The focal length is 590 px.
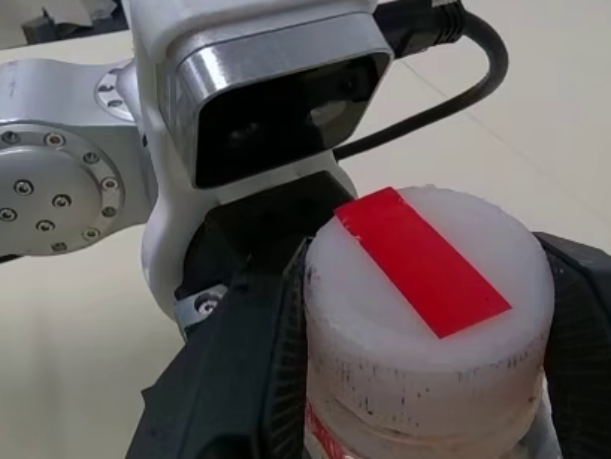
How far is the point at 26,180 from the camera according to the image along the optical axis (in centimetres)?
21.0

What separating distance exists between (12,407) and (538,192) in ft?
1.079

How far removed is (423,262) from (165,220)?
0.103 meters

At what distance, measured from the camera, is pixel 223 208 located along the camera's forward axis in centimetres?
16.8

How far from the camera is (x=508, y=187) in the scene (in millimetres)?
392

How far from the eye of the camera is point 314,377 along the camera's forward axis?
0.094 m

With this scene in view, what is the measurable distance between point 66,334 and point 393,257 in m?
0.273

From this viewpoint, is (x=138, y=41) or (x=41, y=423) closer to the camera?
(x=138, y=41)

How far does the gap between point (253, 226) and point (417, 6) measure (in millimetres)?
72

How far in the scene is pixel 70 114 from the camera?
0.212 metres

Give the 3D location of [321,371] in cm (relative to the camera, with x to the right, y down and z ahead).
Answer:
(0.3, 2.2, 9.0)

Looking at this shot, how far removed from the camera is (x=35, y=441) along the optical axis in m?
0.274

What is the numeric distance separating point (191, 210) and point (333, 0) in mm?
76

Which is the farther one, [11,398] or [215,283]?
[11,398]

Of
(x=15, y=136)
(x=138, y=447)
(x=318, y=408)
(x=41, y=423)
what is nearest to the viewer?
(x=138, y=447)

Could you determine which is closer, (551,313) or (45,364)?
(551,313)

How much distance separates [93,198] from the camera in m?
0.221

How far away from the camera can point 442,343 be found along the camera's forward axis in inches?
3.11

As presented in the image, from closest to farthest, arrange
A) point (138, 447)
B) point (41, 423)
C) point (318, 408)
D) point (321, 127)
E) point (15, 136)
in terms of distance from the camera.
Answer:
1. point (138, 447)
2. point (318, 408)
3. point (321, 127)
4. point (15, 136)
5. point (41, 423)

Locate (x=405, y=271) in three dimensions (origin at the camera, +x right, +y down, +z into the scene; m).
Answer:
(0.015, 0.006, 0.089)

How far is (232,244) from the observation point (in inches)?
6.20

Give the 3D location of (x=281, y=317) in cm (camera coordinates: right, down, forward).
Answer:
(-0.3, 1.1, 7.7)
